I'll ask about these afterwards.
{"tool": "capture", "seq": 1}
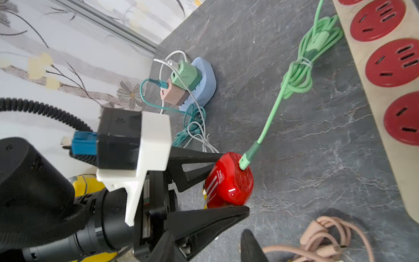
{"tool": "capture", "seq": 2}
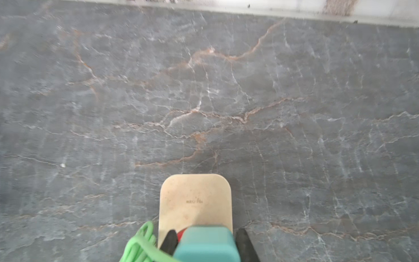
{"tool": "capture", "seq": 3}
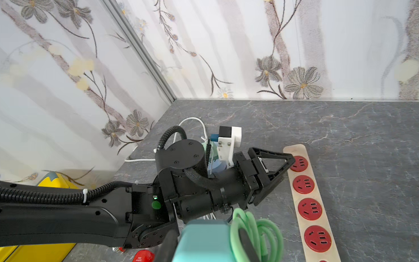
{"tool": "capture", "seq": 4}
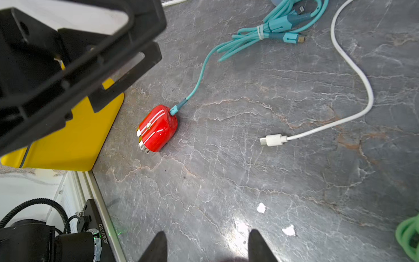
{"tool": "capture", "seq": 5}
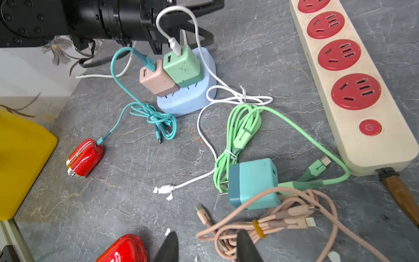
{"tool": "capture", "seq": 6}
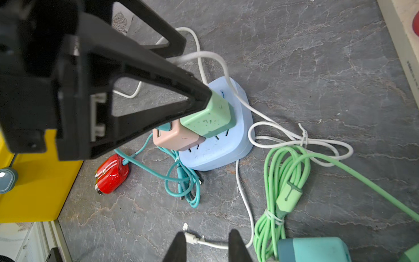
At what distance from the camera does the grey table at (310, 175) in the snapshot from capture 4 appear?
17 cm.
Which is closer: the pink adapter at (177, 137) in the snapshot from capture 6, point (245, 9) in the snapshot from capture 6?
The pink adapter at (177, 137) in the snapshot from capture 6.
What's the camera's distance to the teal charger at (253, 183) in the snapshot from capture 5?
18 cm.
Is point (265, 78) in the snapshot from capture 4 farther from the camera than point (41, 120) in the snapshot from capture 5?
No.
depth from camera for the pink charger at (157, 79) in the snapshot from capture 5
27 cm.
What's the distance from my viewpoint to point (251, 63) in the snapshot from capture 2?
21 cm.
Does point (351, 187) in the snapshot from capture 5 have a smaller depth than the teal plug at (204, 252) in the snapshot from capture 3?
No.
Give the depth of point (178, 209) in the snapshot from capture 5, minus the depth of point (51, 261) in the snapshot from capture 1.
7 cm.
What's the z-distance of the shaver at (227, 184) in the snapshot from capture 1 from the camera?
17 cm.
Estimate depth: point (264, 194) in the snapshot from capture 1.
24 cm.
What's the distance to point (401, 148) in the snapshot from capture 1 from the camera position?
14 cm.
